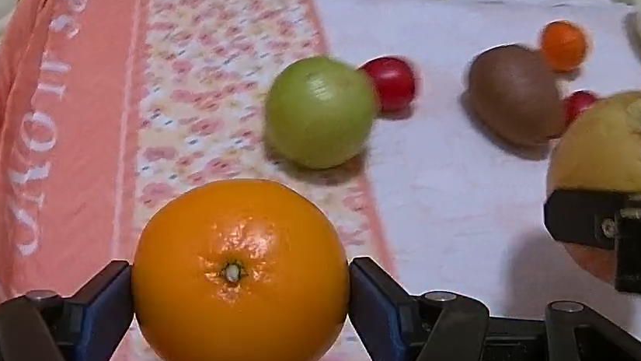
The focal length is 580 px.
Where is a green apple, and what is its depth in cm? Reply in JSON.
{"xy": [322, 112], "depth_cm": 25.3}
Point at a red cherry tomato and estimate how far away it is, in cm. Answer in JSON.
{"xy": [390, 85], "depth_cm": 29.7}
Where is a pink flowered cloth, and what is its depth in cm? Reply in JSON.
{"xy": [211, 34], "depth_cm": 34.4}
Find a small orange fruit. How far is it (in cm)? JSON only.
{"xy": [565, 44], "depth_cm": 33.5}
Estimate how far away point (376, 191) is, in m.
0.268
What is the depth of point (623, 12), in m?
0.429
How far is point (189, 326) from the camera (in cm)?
12.8
